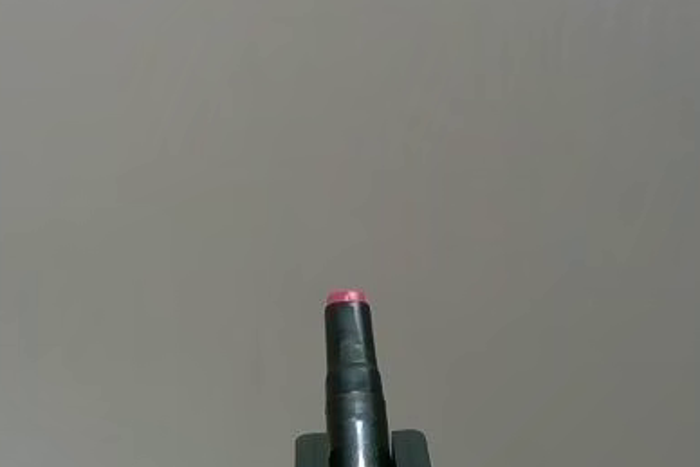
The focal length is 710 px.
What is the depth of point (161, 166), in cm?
33.4
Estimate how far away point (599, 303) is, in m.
0.25
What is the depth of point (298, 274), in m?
0.31
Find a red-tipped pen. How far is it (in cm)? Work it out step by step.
Location: (359, 415)
Edge pixels: (329, 446), (390, 443)
Apparent size = √((390 − 329)² + (446 − 443)²) = 61 px
Physical size ≈ 1.3 cm
Depth = focal length × physical size ÷ apparent size = 710 × 1.3 ÷ 61 = 15.1 cm
